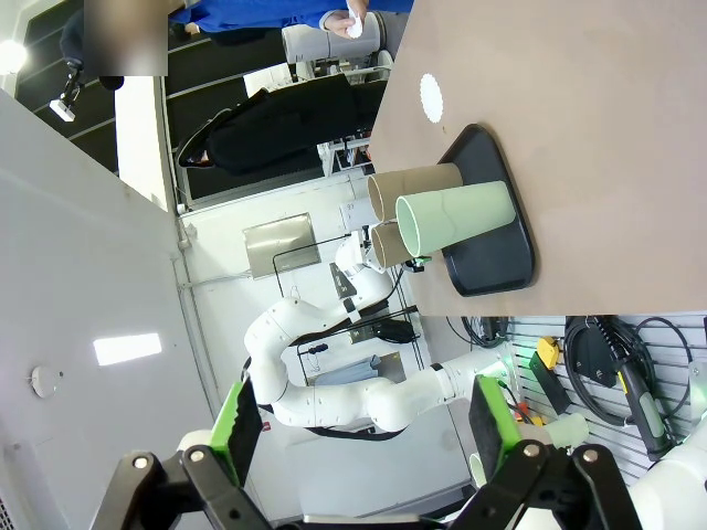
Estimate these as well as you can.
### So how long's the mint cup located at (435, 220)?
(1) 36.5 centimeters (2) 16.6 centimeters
(2)

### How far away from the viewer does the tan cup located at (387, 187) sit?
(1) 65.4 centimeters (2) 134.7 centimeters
(1)

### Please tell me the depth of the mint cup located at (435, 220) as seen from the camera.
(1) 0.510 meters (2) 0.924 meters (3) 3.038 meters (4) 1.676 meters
(1)

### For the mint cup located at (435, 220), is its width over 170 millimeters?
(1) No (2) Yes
(1)

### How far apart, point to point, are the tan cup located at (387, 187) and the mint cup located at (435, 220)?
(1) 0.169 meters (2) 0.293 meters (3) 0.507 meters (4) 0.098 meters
(1)

